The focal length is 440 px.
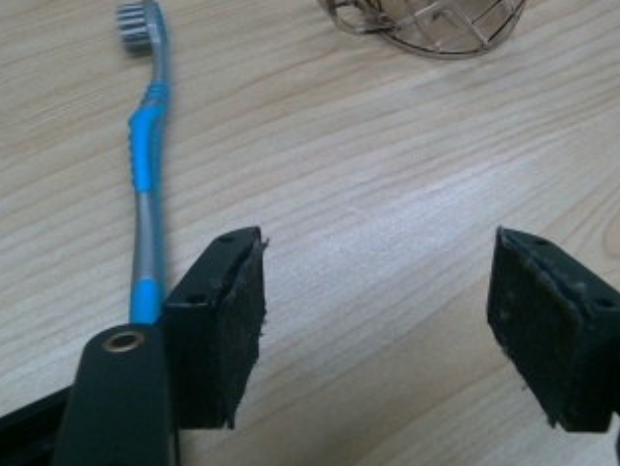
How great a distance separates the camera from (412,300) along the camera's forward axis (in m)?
0.130

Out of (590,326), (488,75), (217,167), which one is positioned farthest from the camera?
(488,75)

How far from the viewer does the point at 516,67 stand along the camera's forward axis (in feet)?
0.600

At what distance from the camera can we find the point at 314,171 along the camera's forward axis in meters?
0.154

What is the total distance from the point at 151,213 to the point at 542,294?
0.355 ft

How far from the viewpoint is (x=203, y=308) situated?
0.070m

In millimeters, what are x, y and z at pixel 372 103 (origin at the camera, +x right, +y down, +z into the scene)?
(25, -51, 172)

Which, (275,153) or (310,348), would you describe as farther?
(275,153)

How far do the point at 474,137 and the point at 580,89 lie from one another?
0.191 ft

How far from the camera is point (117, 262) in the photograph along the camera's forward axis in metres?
0.137

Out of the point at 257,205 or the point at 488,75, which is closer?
the point at 257,205

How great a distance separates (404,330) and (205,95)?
11.8 cm

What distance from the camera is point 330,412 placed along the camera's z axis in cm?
11.4

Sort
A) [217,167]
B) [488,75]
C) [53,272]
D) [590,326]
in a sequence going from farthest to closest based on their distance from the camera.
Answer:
1. [488,75]
2. [217,167]
3. [53,272]
4. [590,326]

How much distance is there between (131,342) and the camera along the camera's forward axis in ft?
0.224

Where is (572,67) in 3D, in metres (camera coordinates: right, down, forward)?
(0.115, -0.073, 0.183)

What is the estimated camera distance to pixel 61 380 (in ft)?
0.390

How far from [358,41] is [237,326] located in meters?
0.155

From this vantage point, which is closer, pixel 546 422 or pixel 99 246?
pixel 546 422

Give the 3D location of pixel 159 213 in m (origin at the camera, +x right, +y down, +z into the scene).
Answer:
(-0.046, -0.006, 0.137)

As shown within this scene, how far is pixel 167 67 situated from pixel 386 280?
0.118 metres

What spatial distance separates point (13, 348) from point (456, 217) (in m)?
0.137

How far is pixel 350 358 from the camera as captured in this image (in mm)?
121
